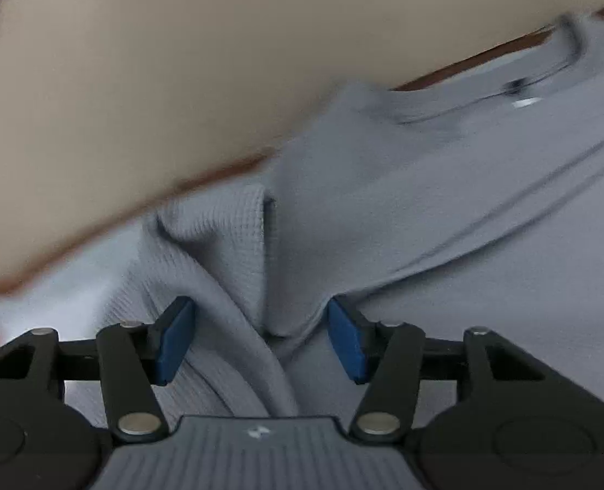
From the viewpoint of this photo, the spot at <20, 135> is 18.1 centimeters away.
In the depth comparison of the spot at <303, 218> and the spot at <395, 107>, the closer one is the spot at <303, 218>.
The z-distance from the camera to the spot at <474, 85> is 22.5 centimeters.
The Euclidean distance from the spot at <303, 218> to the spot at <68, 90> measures 13.8 centimeters.
